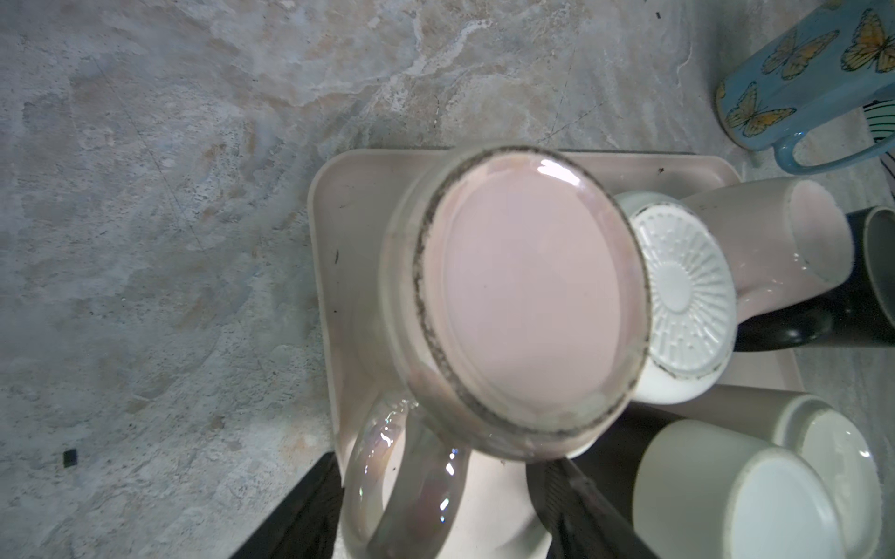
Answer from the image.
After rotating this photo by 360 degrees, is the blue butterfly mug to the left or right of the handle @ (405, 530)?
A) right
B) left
A) right
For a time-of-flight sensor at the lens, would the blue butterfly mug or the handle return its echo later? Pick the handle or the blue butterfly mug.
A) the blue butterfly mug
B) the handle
A) the blue butterfly mug
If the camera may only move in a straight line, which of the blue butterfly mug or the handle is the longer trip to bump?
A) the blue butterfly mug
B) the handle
A) the blue butterfly mug
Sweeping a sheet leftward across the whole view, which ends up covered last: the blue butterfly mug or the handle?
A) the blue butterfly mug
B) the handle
B) the handle
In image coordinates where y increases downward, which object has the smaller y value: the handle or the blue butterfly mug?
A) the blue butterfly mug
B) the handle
A) the blue butterfly mug
